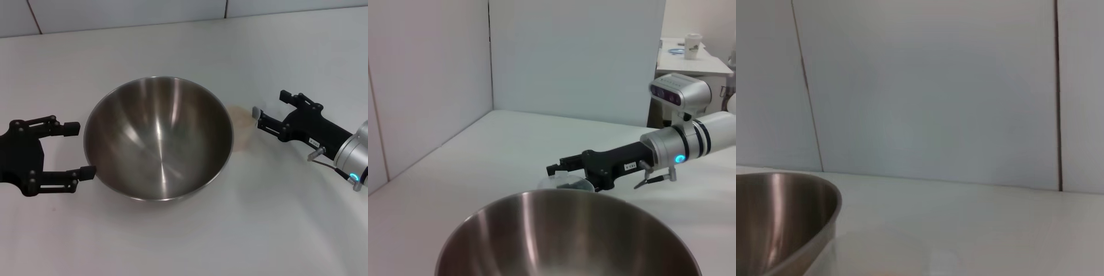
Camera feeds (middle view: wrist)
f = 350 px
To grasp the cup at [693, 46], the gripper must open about 2.7 inches.
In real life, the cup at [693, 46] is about 4.9 inches long.
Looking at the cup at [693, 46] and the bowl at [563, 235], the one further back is the cup.
